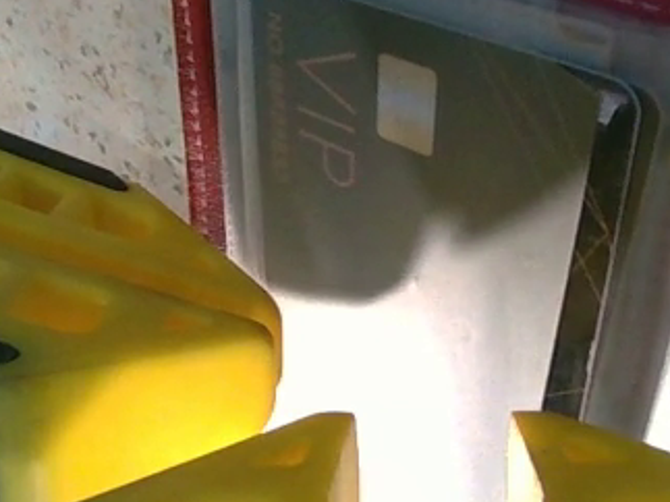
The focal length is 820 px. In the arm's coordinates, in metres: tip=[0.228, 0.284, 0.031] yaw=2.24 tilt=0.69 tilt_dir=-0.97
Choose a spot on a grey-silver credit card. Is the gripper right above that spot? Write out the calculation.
Grey-silver credit card: pixel (459, 268)
Going straight down, the gripper lands at: (497, 392)
Offset right in the image: about -0.006 m
Offset up in the image: about 0.016 m
Image right, in the arm's axes = (cos(yaw), sin(yaw)) = (cos(2.24), sin(2.24)) = (-0.620, 0.784)
Image up, in the arm's axes = (-sin(yaw), cos(yaw)) = (-0.784, -0.620)
Move = offset right * image right + offset up * image up = -0.006 * (-0.620, 0.784) + 0.016 * (-0.784, -0.620) = (-0.009, -0.015) m
Target = tip + move = (0.228, 0.284) + (-0.009, -0.015) = (0.219, 0.269) m
Distance to move = sqrt((-0.009)^2 + (-0.015)^2) = 0.017 m
Lined up (within 0.02 m)? 0.017 < 0.02, so yes
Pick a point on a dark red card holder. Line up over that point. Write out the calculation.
Dark red card holder: pixel (181, 19)
Going straight down, the gripper lands at: (497, 392)
Offset right in the image: about -0.060 m
Offset up in the image: about 0.039 m
Image right, in the arm's axes = (cos(yaw), sin(yaw)) = (cos(2.24), sin(2.24)) = (-0.620, 0.784)
Image up, in the arm's axes = (-sin(yaw), cos(yaw)) = (-0.784, -0.620)
Move = offset right * image right + offset up * image up = -0.060 * (-0.620, 0.784) + 0.039 * (-0.784, -0.620) = (0.007, -0.071) m
Target = tip + move = (0.228, 0.284) + (0.007, -0.071) = (0.235, 0.213) m
Distance to move = sqrt(0.007^2 + (-0.071)^2) = 0.071 m
Already lined up (within 0.02 m)? 0.071 >= 0.02, so no
